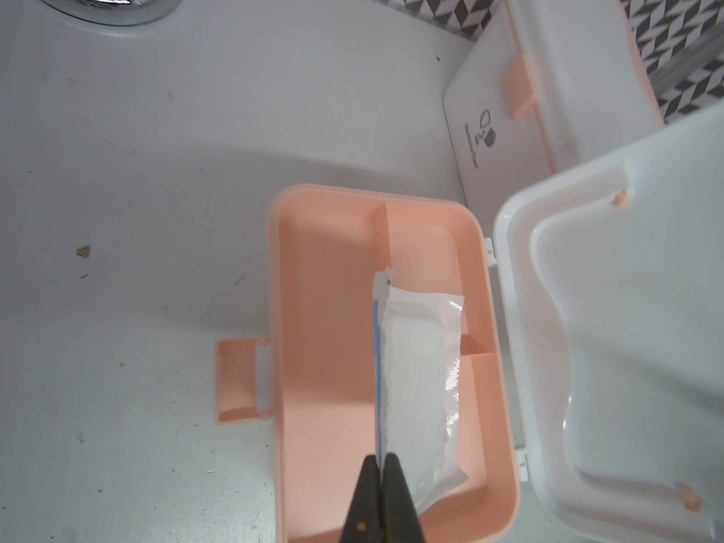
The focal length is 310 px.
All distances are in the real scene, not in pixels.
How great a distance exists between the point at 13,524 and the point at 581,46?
584 millimetres

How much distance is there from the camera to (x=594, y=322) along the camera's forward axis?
19.0 centimetres

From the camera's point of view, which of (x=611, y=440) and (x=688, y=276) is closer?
(x=688, y=276)

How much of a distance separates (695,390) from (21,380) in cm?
43.3

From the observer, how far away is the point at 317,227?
22.2 cm

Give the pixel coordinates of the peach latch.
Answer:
(236, 382)

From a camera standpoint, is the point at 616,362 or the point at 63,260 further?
the point at 63,260

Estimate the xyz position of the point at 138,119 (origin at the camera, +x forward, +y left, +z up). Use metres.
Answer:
(0.304, 0.218, 0.137)

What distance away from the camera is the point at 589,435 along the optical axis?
0.189 metres

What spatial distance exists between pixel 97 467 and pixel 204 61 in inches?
14.81

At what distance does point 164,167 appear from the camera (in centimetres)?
30.1

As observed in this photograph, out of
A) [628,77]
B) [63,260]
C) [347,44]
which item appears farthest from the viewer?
[347,44]

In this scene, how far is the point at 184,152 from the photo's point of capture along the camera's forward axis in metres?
0.312

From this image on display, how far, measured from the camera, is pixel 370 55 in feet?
1.443

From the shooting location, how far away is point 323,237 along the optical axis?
0.726 feet

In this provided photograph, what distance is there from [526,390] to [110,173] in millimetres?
385

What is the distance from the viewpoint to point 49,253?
0.250m

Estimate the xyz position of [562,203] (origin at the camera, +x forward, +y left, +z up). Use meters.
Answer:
(0.203, -0.130, 0.041)
